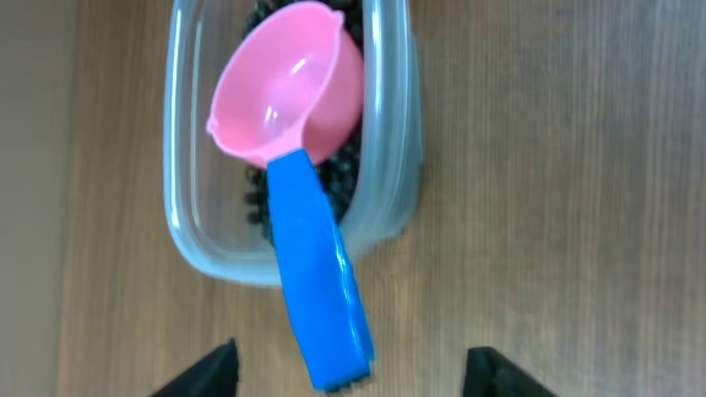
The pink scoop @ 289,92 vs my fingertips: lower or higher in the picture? higher
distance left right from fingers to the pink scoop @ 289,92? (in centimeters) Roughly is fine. left: 3 centimeters
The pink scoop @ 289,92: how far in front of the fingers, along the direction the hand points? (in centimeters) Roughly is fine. 12 centimeters
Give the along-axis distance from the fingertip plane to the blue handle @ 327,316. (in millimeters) 14 millimeters
